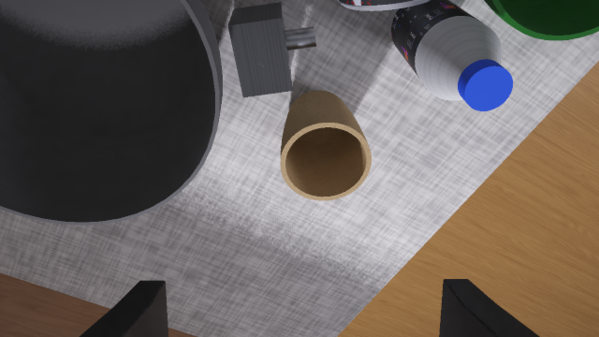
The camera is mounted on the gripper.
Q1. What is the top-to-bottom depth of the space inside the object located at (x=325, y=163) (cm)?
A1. 8.4 cm.

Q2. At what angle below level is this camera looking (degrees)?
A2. 58°.

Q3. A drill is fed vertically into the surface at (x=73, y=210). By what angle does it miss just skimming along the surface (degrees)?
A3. 2°.

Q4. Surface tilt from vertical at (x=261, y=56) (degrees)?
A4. 90°.

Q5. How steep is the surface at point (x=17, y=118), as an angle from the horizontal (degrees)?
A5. 61°.

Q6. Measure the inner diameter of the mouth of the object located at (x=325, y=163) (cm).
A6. 7.0 cm.

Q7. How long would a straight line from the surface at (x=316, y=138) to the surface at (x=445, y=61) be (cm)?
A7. 19.2 cm.

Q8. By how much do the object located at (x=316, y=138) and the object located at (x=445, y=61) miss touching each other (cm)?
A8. 6.4 cm.

